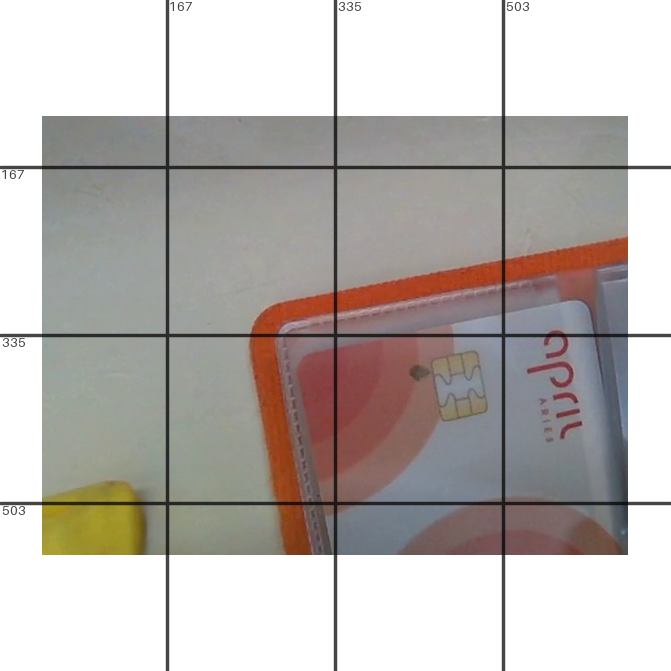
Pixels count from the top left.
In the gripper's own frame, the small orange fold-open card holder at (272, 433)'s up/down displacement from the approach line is 0.4 in up.
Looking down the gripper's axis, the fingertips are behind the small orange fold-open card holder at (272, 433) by 0.3 in.
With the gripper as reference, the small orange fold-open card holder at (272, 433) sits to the left.
